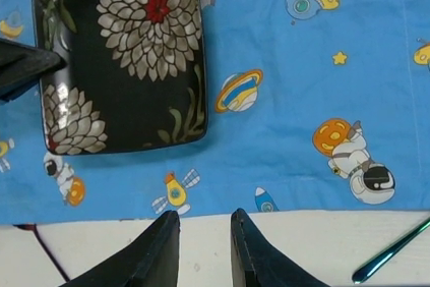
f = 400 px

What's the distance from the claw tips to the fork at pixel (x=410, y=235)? About 0.245 m from the fork at pixel (x=410, y=235).
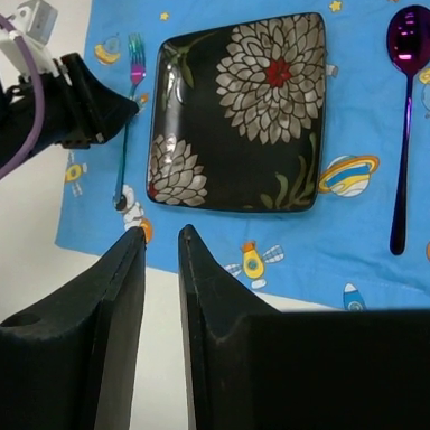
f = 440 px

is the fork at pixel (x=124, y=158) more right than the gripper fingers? No
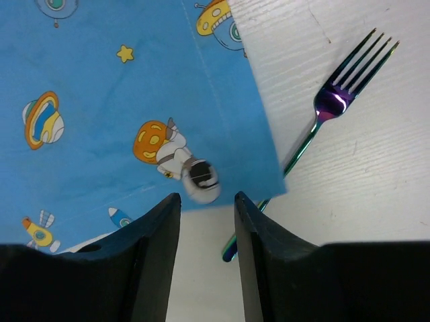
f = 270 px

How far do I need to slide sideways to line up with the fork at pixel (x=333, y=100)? 0.088 m to the right, more or less.
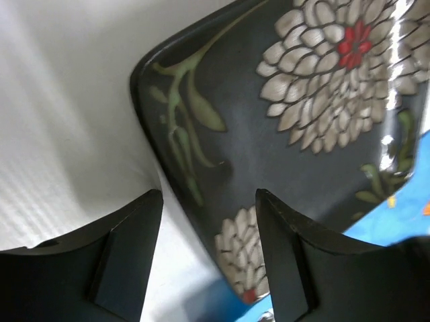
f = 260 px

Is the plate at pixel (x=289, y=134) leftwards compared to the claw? No
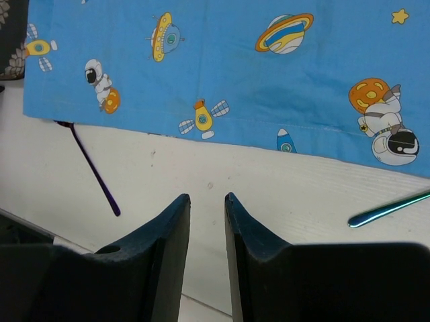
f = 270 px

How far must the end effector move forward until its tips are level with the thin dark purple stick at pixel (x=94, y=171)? Still 0.164 m.
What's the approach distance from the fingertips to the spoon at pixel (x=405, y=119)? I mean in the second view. The spoon at pixel (x=405, y=119): 0.196 m.
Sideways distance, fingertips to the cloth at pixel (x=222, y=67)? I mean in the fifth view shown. Estimate: 0.013 m to the right.
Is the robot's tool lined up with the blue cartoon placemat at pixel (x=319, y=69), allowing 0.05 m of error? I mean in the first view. No
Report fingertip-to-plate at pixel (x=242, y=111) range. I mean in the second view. About 0.330 m.
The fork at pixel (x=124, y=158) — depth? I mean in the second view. The fork at pixel (x=124, y=158) sits about 0.552 m away.
